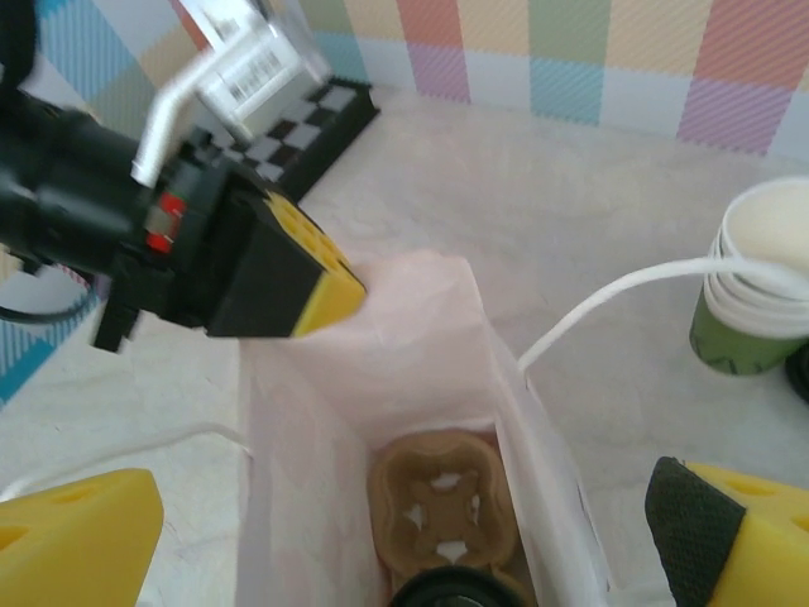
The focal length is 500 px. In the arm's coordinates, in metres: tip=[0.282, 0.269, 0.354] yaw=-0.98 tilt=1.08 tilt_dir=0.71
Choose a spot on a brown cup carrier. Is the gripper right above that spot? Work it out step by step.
Brown cup carrier: pixel (443, 512)
Spot straight below the gripper: (495, 594)
Gap right in the picture ≈ -0.041 m
Gap up in the picture ≈ 0.065 m
Picture right, in the arm's axes = (cos(yaw), sin(yaw)) = (cos(-0.98), sin(-0.98)) = (0.557, -0.830)
Picture up, in the arm's axes = (-sin(yaw), cos(yaw)) = (0.830, 0.557)
Move = gap right * picture right + gap up * picture up = -0.041 * (0.557, -0.830) + 0.065 * (0.830, 0.557) = (0.031, 0.070) m
Goal = tip + move = (0.282, 0.269) + (0.031, 0.070) = (0.313, 0.339) m
Length of the move = sqrt(0.031^2 + 0.070^2) = 0.077 m
Lined up (within 0.02 m)? 0.077 >= 0.02, so no
